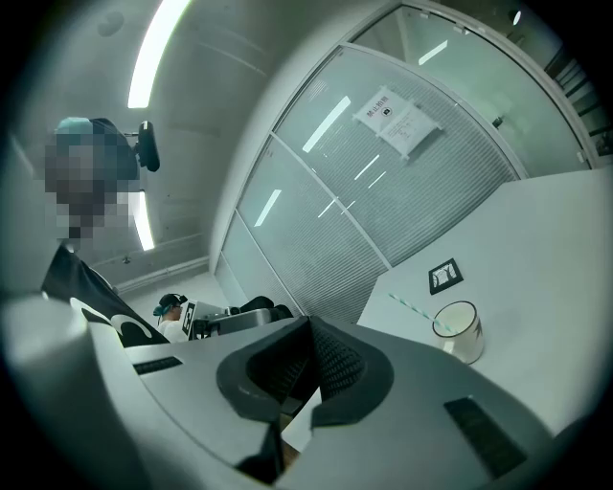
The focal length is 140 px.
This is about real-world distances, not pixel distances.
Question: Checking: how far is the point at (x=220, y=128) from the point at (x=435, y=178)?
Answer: 2.62 metres

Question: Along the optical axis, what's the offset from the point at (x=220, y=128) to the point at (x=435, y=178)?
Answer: -0.94 metres

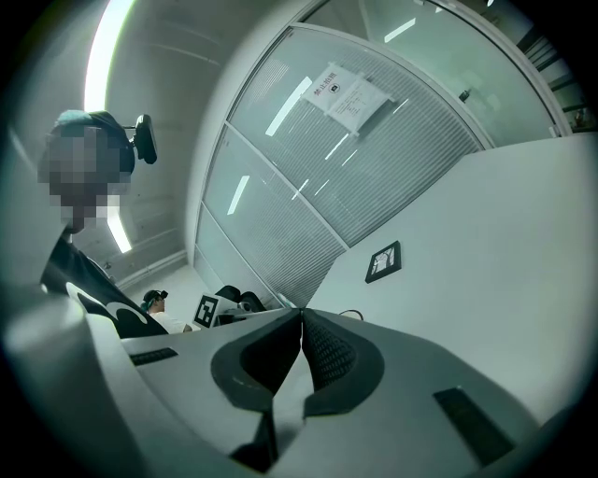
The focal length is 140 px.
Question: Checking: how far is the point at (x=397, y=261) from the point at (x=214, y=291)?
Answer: 3.31 metres

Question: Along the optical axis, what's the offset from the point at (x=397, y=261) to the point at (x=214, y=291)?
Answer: 2.31 metres

